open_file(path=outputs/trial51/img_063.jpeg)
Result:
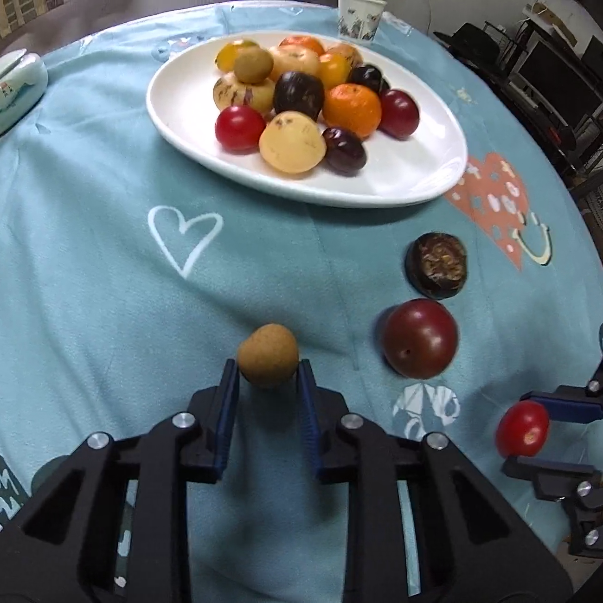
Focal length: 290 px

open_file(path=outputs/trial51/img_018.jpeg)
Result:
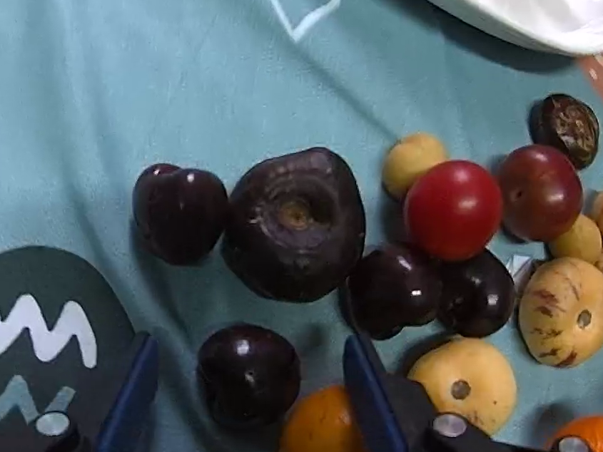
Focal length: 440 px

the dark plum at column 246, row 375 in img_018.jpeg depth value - 11.7 centimeters
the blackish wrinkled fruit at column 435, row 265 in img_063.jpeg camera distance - 13.7 centimeters
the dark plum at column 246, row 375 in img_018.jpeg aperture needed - 3.1 centimeters
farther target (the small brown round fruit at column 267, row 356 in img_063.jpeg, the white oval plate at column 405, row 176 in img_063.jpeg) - the white oval plate
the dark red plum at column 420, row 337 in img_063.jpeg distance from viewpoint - 11.1 centimeters
